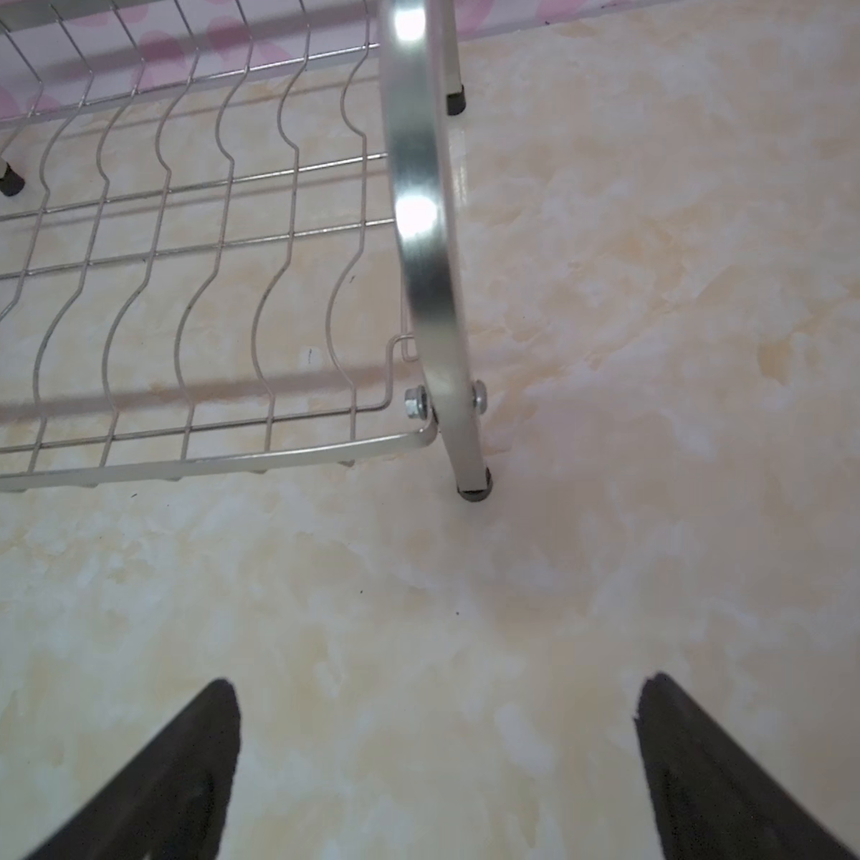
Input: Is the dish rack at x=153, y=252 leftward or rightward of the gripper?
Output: left
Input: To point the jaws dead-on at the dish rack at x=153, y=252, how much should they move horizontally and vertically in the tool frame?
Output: left 6.6 inches and up 1.9 inches
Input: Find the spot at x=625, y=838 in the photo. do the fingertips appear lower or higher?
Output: higher
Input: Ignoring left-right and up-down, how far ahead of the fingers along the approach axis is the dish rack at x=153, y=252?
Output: approx. 9.7 inches
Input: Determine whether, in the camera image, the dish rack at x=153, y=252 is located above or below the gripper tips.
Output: above
